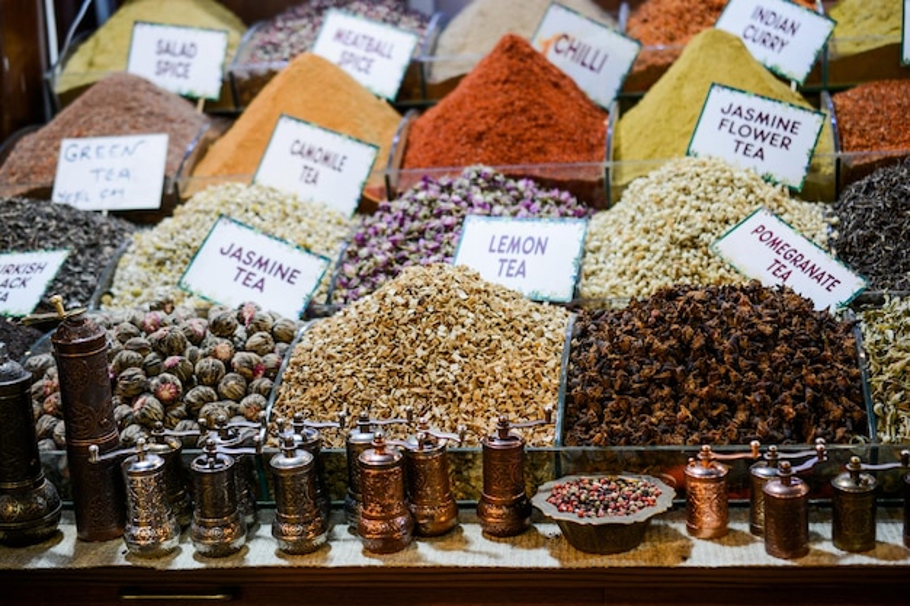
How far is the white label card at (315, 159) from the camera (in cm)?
326.4
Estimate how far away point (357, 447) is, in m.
2.031
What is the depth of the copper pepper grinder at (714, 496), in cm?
190.5
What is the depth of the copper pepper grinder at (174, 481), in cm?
209.4
